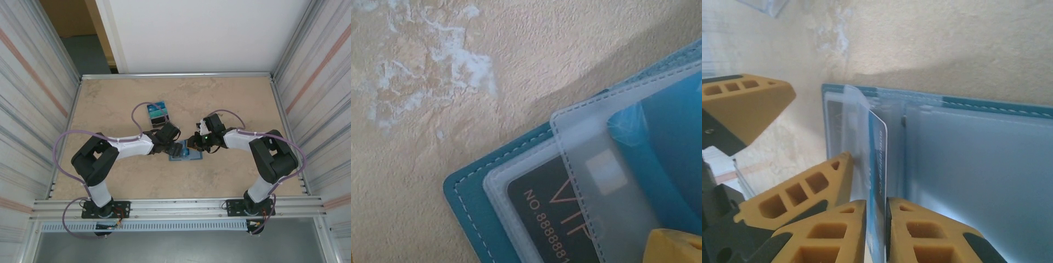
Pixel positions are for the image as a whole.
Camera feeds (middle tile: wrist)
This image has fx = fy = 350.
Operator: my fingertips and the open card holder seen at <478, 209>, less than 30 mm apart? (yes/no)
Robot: Yes
